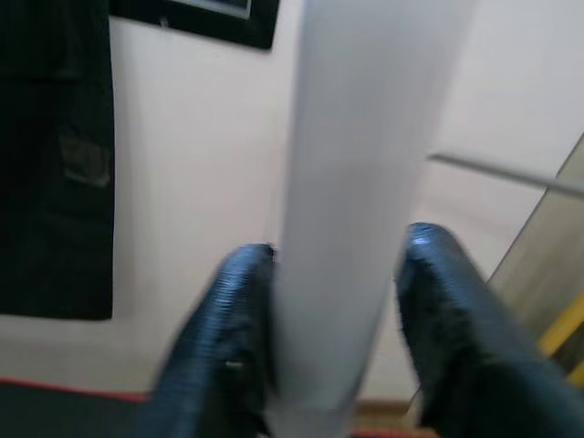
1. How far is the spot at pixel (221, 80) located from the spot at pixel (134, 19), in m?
It's about 0.117 m.
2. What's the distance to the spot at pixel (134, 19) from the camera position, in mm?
The depth is 427 mm.
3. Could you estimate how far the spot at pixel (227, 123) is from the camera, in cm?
Around 50.4 cm.
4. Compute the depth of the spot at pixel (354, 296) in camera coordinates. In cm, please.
Looks like 6.9 cm.
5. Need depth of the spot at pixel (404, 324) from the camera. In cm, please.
Close to 7.9 cm.
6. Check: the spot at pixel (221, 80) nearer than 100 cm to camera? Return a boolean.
true
